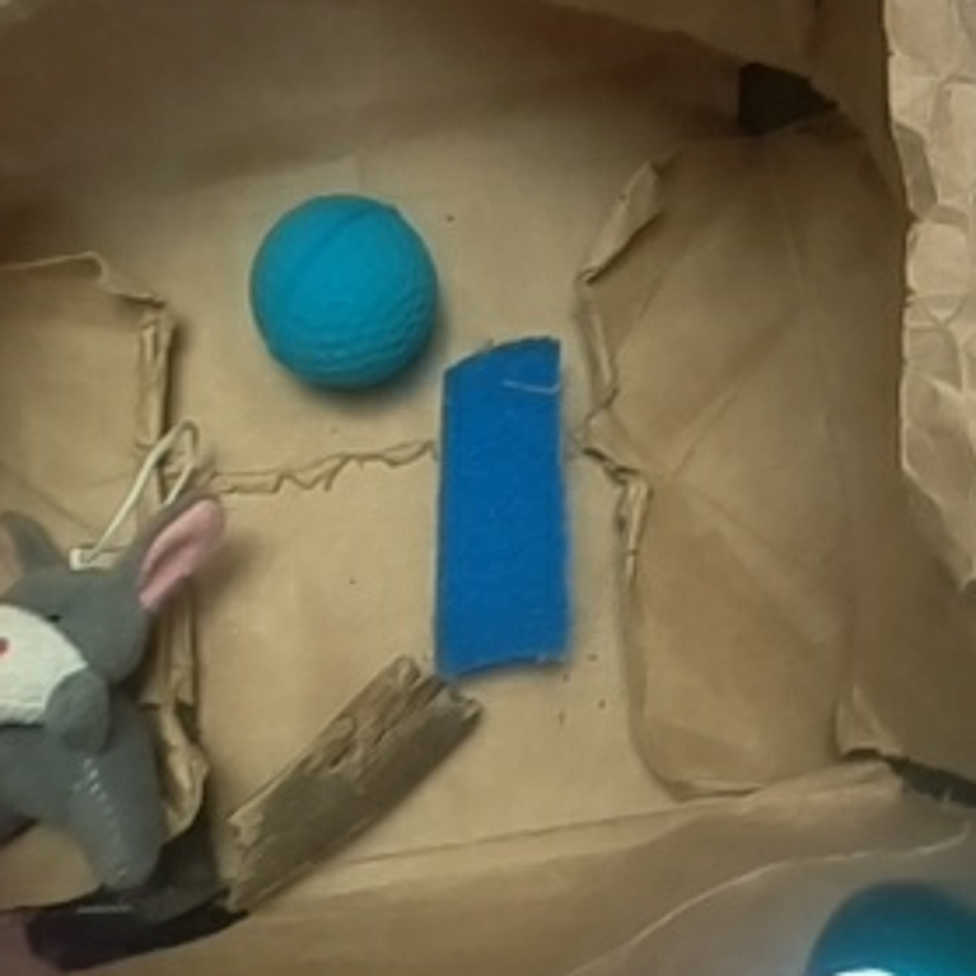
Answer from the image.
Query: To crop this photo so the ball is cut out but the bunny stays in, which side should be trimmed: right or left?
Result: Right.
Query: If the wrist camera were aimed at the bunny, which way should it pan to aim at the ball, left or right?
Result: Right.
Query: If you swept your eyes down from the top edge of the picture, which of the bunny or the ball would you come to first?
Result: The ball.
